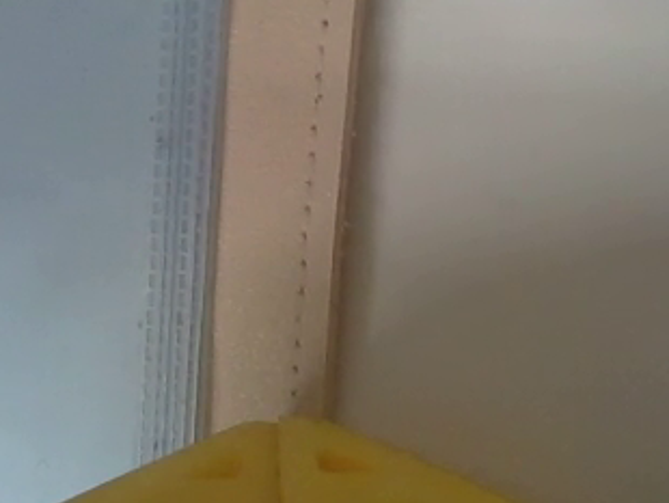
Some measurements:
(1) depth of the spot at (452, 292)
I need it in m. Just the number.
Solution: 0.095
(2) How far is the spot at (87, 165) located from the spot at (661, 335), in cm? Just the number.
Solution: 6.8
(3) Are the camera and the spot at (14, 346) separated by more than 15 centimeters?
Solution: No.
